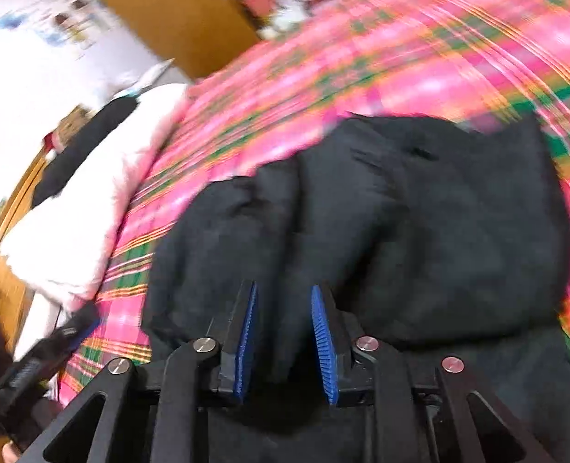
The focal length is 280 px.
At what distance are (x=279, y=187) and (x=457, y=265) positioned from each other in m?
0.161

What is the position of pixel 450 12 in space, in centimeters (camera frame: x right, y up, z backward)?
(35.8, 46.1, -38.2)

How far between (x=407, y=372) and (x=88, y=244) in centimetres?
83.3

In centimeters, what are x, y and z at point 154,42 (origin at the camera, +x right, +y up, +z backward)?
(-110.5, 159.3, -180.8)

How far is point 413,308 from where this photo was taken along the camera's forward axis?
170mm

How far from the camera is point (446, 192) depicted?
181 mm

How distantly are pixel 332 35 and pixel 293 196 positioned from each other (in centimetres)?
65.5

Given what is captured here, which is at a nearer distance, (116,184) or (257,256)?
(257,256)

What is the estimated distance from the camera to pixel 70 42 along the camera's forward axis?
3.994ft

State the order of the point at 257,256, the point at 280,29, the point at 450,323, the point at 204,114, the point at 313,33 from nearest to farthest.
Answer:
1. the point at 450,323
2. the point at 257,256
3. the point at 313,33
4. the point at 204,114
5. the point at 280,29

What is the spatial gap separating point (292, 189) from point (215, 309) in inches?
4.92

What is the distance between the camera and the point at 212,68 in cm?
206.5

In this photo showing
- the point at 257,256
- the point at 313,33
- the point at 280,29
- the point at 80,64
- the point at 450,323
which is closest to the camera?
the point at 450,323

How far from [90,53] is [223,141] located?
180.4cm

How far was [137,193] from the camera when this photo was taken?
84.3cm

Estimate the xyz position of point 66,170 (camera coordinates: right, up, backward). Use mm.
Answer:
(-725, 196, -711)

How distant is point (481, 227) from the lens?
0.158 meters

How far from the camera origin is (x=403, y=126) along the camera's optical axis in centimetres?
24.4

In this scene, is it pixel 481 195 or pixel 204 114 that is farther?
pixel 204 114

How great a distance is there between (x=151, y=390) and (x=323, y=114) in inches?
18.59

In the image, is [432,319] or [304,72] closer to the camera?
[432,319]

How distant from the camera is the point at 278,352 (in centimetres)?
19.3

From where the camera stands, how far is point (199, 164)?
0.647 m
